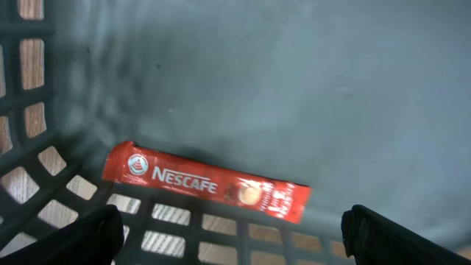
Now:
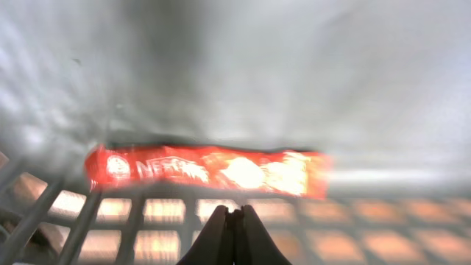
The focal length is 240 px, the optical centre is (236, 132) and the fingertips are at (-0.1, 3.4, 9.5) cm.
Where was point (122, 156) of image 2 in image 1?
[145, 157]
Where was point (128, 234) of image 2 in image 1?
[135, 232]
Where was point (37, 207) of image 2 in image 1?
[53, 184]
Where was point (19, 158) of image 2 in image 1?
[54, 132]
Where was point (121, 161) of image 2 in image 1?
[143, 162]
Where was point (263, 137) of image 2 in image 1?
[267, 167]
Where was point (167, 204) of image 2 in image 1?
[175, 212]
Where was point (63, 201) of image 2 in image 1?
[77, 186]
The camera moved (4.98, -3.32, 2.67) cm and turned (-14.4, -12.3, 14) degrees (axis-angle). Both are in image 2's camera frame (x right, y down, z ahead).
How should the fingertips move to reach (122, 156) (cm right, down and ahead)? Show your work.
In image 1: (145, 157)
Lens distortion: small
Corrected for the turn = (145, 157) rotated by (14.4, 12.3, -14) degrees = (201, 111)
Disparity in x = 201 - 122 = 79 px
Pixels from centre = 201 - 236 = -35 px
Depth = (focal length × move right - pixels from centre × move ahead) / disparity = (240 × 4.98 - (-35) × 2.67) / 79 = (1195.2 - (-93.45)) / 79 = 1288.65 / 79 = 16.3 cm
Right of the camera = (x - centre x) × depth / focal length = (122 - 236) × 16.3 / 240 = -7.7 cm
Down from the camera = (y - centre y) × depth / focal length = (156 - 132) × 16.3 / 240 = 1.6 cm
Offset = (right, down, depth) - fingertips = (-7.7, 1.6, 16.3) - (-0.1, 3.4, 9.5) = (-7.6, -1.8, 6.8) cm
Is that point where the fingertips would close? no
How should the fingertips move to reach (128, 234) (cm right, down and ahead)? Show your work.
In image 1: (135, 232)
Lens distortion: small
Corrected for the turn = (135, 232) rotated by (14.4, 12.3, -14) degrees = (213, 176)
Disparity in x = 213 - 128 = 85 px
Pixels from centre = 213 - 236 = -23 px
Depth = (focal length × move right - pixels from centre × move ahead) / disparity = (240 × 4.98 - (-23) × 2.67) / 85 = (1195.2 - (-61.41)) / 85 = 1256.61 / 85 = 14.8 cm
Right of the camera = (x - centre x) × depth / focal length = (128 - 236) × 14.8 / 240 = -6.7 cm
Down from the camera = (y - centre y) × depth / focal length = (234 - 132) × 14.8 / 240 = 6.3 cm
Offset = (right, down, depth) - fingertips = (-6.7, 6.3, 14.8) - (-0.1, 3.4, 9.5) = (-6.6, 2.9, 5.3) cm
Is that point where the fingertips would close? no
